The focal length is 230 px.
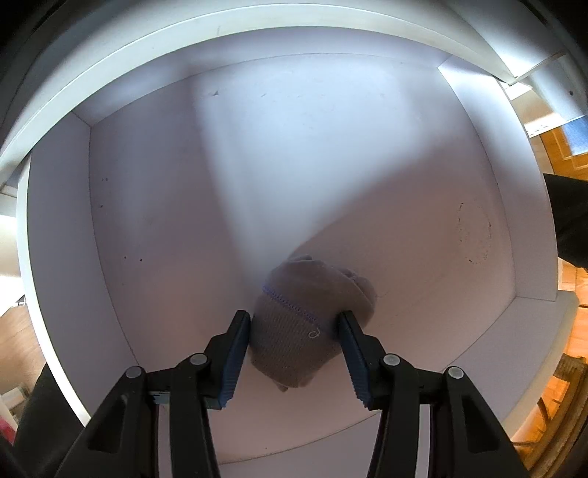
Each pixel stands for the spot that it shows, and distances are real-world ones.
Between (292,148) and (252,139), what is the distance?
0.030 meters

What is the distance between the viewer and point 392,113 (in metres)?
0.167

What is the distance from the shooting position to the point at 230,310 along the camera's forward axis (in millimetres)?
147

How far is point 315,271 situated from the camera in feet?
0.390

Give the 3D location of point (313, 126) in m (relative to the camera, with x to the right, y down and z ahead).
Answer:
(0.017, -0.097, 0.154)

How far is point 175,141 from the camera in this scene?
14.0cm

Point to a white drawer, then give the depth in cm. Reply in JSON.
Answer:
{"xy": [147, 221], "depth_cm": 13.8}

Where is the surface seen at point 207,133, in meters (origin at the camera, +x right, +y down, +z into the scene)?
(-0.062, -0.088, 0.143)

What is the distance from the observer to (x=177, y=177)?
0.461 feet

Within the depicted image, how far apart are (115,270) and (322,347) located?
0.154 metres

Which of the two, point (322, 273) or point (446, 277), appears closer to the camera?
point (322, 273)

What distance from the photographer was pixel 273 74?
0.495 feet

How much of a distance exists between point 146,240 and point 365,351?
15.2 cm

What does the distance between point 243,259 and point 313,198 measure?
2.50 inches

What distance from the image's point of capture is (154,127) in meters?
0.137

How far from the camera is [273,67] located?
0.151 metres

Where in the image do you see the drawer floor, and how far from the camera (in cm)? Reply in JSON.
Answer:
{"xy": [294, 147], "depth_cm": 15.2}

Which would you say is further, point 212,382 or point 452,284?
point 452,284

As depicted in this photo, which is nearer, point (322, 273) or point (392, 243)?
point (322, 273)
